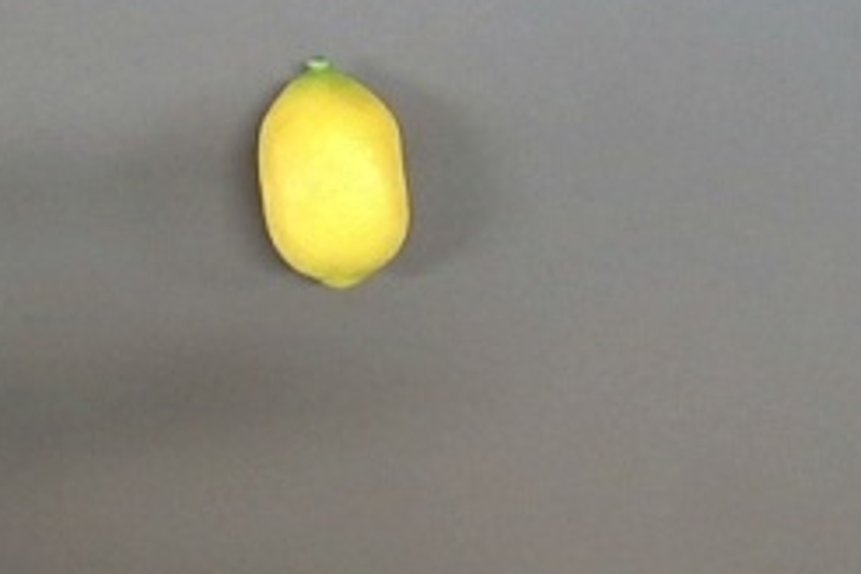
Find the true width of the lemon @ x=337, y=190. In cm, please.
5.7 centimeters
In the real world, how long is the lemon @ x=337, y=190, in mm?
92 millimeters
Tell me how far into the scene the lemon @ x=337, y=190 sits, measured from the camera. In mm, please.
530 millimeters
